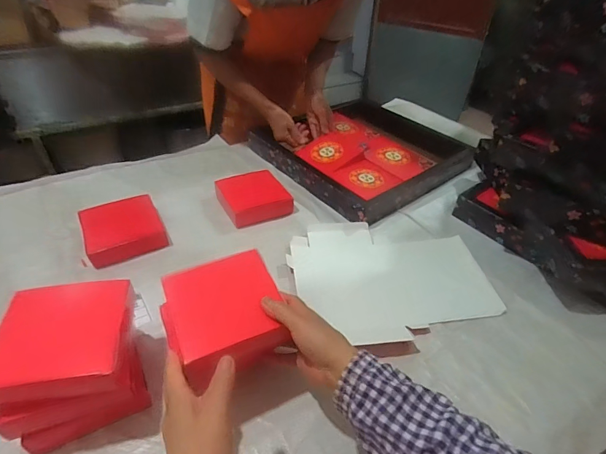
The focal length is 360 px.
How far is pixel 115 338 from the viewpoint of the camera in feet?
1.377

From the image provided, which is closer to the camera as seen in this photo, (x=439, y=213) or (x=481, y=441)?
(x=481, y=441)

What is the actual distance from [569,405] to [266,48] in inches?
33.30

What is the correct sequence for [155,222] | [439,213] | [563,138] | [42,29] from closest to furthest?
1. [563,138]
2. [155,222]
3. [439,213]
4. [42,29]

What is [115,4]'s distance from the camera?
57.82 inches

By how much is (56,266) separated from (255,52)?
0.581m

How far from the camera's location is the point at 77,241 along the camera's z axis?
0.692 m

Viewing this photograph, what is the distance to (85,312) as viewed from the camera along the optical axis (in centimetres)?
43.6

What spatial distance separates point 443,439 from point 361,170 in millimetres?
596

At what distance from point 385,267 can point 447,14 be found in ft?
5.884

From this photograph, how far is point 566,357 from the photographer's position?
525 mm

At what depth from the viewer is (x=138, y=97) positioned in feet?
5.323

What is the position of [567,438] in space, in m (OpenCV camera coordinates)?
(0.335, 0.268, 0.448)

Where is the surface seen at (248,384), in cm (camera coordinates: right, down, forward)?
(-7.0, 20.7, 48.0)

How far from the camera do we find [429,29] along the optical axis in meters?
2.036

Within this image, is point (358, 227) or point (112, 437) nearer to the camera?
point (112, 437)

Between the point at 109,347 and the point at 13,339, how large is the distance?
0.097m

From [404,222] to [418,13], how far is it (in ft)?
5.759

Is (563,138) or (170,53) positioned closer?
(563,138)

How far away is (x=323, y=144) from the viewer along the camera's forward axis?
87.1 cm

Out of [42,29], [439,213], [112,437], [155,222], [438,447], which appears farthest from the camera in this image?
[42,29]

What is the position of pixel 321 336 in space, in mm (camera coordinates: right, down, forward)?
(21, 119, 394)

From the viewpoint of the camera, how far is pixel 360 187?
787 millimetres
